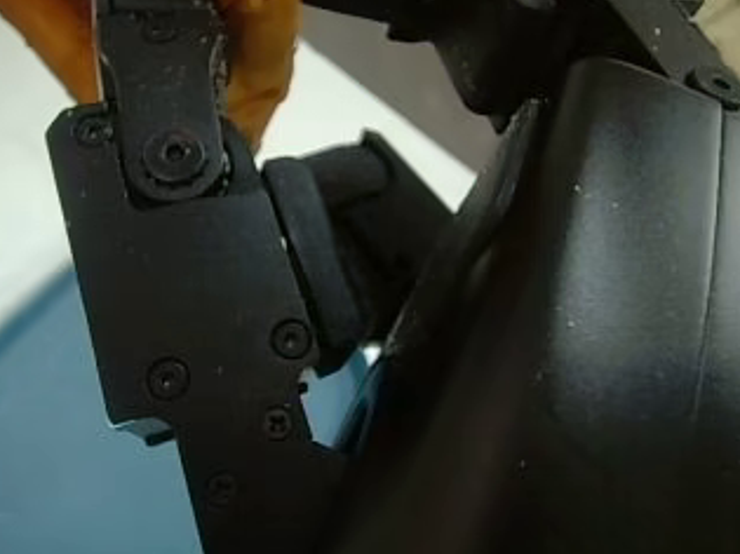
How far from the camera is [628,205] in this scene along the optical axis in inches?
2.70

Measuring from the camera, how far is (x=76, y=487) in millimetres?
263

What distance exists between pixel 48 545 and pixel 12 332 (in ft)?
0.257

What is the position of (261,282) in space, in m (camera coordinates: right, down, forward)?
(-0.011, 0.001, 0.074)

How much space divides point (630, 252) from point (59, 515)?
247 millimetres

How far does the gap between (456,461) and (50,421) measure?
24.5 cm

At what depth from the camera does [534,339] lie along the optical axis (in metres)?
0.062

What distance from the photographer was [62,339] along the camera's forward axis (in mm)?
281

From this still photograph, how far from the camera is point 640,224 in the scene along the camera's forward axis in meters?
0.068

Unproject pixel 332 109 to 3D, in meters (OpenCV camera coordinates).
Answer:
(-0.028, -0.125, 0.518)

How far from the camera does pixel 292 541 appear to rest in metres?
0.069

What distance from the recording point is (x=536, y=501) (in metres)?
0.057

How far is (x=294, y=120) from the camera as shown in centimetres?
48.0

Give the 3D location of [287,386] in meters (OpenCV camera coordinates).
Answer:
(-0.008, 0.011, 0.072)

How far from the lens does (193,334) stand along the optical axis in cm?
7.2
